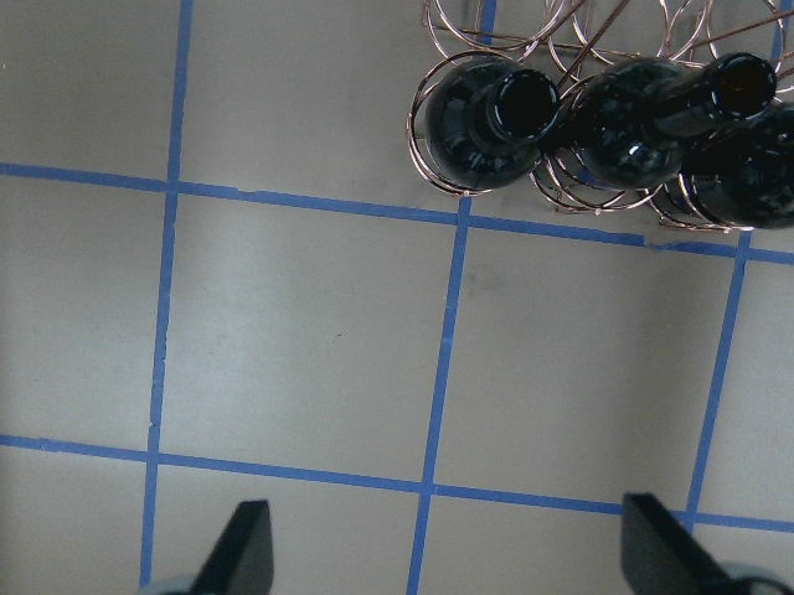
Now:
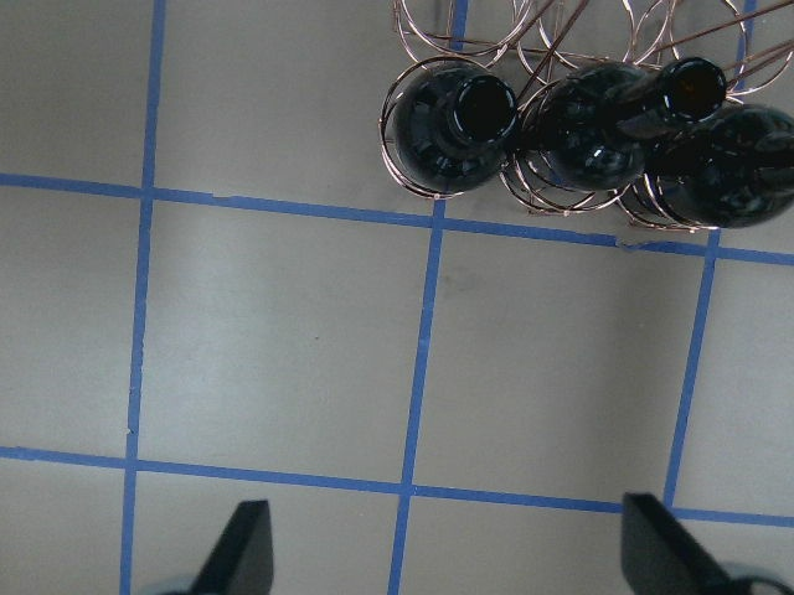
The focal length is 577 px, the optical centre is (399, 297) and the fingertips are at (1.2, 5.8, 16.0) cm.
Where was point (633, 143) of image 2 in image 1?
[671, 141]
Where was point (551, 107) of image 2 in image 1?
[585, 103]
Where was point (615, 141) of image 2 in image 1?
[654, 139]
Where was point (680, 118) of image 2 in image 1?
[727, 115]
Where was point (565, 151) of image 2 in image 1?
[600, 149]
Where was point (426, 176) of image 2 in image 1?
[456, 172]
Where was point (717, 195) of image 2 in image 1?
[756, 195]
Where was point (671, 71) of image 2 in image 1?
[719, 67]
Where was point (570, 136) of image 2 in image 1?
[605, 134]
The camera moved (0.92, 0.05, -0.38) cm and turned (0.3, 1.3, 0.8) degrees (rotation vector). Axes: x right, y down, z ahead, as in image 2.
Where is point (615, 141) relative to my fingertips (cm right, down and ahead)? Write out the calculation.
Same point in image 1: (654, 139)
Lens distortion: small
Without the rotation = (654, 139) rotated by (-0.3, -1.3, -0.8) degrees = (636, 140)
Disparity in x = 636 - 615 = 21 px
Pixels from centre = 636 - 399 = 237 px
Depth = (focal length · move right - pixels from centre · move ahead) / disparity = (577 · 0.92 - 237 · (-0.38)) / 21 = (530.84 - (-90.06)) / 21 = 620.9 / 21 = 29.6 cm
Right of the camera = (x - centre x) · depth / focal length = (615 - 399) · 29.6 / 577 = 11.1 cm
Down from the camera = (y - centre y) · depth / focal length = (141 - 297) · 29.6 / 577 = -8.0 cm
Offset = (right, down, depth) - fingertips = (11.1, -8.0, 29.6) - (1.2, 5.8, 16.0) = (9.9, -13.8, 13.6) cm
Between the fingers? no
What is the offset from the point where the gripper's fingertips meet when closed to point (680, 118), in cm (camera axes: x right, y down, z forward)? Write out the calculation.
Same point in image 1: (727, 115)
Lens distortion: small
Without the rotation = (727, 115) rotated by (-0.3, -1.3, -0.8) degrees = (707, 116)
Disparity in x = 707 - 680 = 27 px
Pixels from centre = 707 - 399 = 308 px
Depth = (focal length · move right - pixels from centre · move ahead) / disparity = (577 · 0.92 - 308 · (-0.38)) / 27 = (530.84 - (-117.04)) / 27 = 647.88 / 27 = 24.0 cm
Right of the camera = (x - centre x) · depth / focal length = (680 - 399) · 24.0 / 577 = 11.7 cm
Down from the camera = (y - centre y) · depth / focal length = (118 - 297) · 24.0 / 577 = -7.4 cm
Offset = (right, down, depth) - fingertips = (11.7, -7.4, 24.0) - (1.2, 5.8, 16.0) = (10.5, -13.2, 8.0) cm
Between the fingers? no
